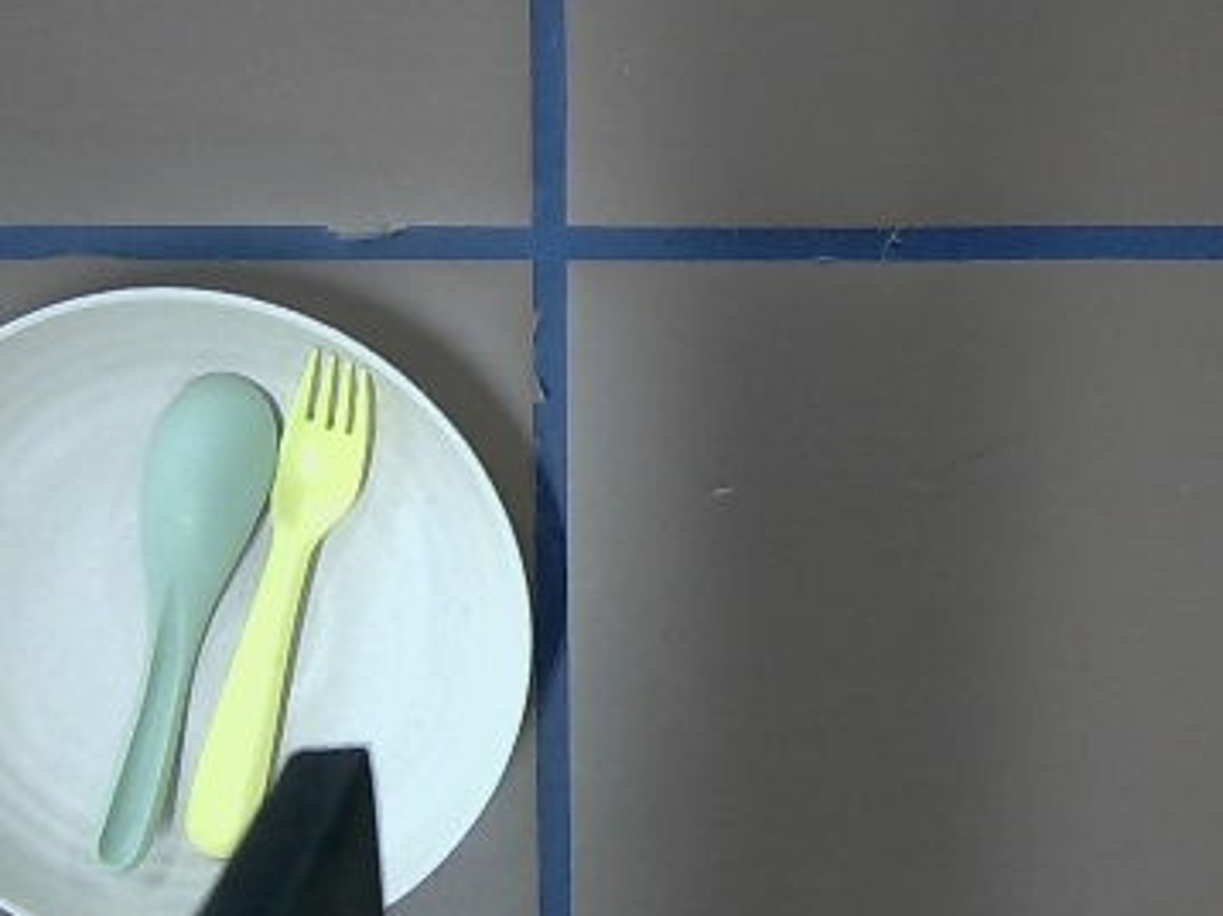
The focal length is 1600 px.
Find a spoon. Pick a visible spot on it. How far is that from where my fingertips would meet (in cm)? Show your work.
Where the fingertips would meet: pixel (853, 785), depth ≈ 15.9 cm
Spoon: pixel (213, 452), depth ≈ 45.6 cm
Forward = object depth − fingertip depth = 45.6 − 15.9 = 29.7 cm
Right of the fingertips ≈ -16.1 cm
Down from the fingertips ≈ -2.3 cm
Distance = √(forward² + right² + down²) = √(29.7² + (-16.1)² + (-2.3)²) = 33.9 cm
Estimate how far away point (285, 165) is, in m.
0.452
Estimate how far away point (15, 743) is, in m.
0.479
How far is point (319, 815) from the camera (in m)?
0.129
